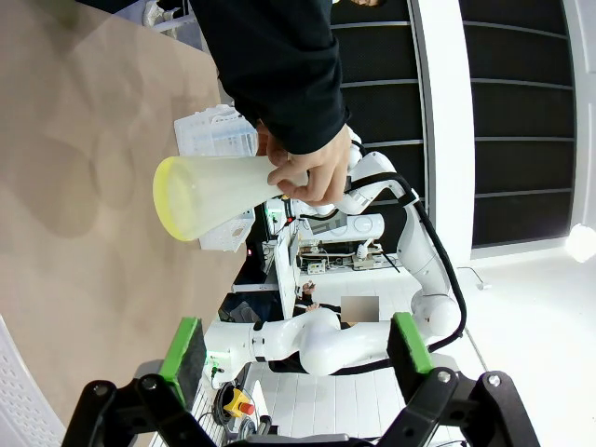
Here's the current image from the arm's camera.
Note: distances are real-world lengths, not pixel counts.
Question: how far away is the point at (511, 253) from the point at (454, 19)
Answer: 12 ft

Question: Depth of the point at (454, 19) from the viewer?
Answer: 11 ft

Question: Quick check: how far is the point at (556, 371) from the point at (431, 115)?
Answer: 11 ft

